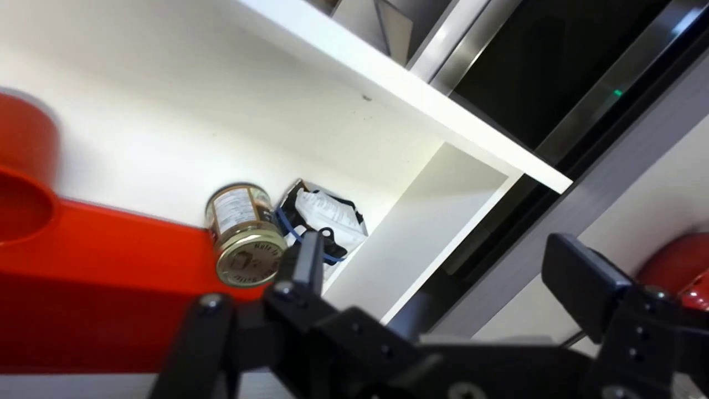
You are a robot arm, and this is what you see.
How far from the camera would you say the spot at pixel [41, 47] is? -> 306 mm
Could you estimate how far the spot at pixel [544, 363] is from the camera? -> 90 mm
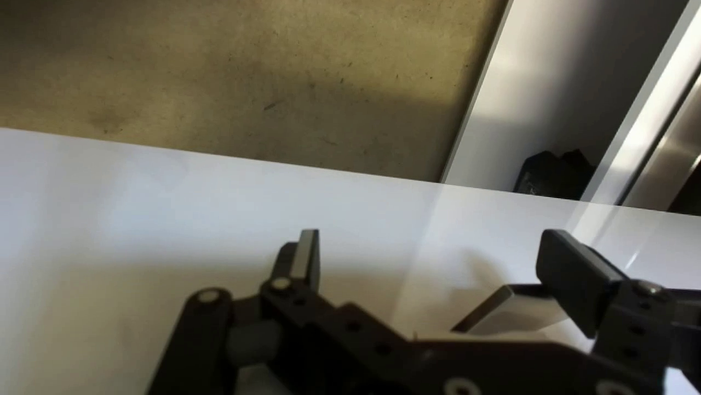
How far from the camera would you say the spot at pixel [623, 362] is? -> 80 mm
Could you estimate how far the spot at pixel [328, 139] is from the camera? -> 1029 mm
